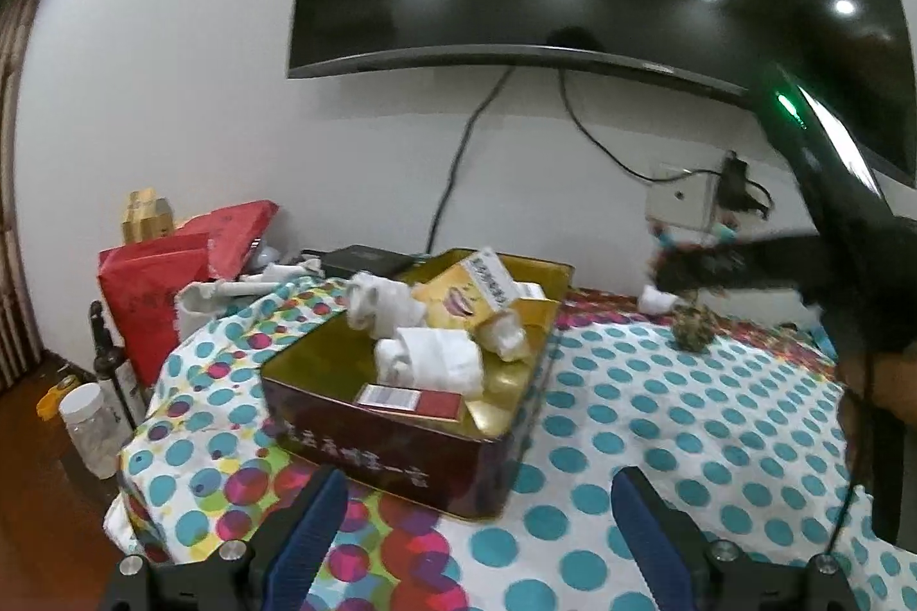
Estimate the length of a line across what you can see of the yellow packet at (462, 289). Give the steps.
Real span: about 5.2 cm
Opposite edges: (450, 267), (482, 323)
Span in pixels = sqrt((482 - 450)^2 + (323 - 267)^2) = 64 px
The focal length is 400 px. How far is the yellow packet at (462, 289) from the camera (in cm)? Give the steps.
Distance = focal length * real span / span in pixels = 400 * 5.2 / 64 = 32.5 cm
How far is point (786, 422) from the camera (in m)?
0.280
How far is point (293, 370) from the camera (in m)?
0.241
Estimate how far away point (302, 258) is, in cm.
54.0
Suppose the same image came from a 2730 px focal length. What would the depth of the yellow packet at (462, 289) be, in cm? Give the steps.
Distance = focal length * real span / span in pixels = 2730 * 5.2 / 64 = 221.8 cm
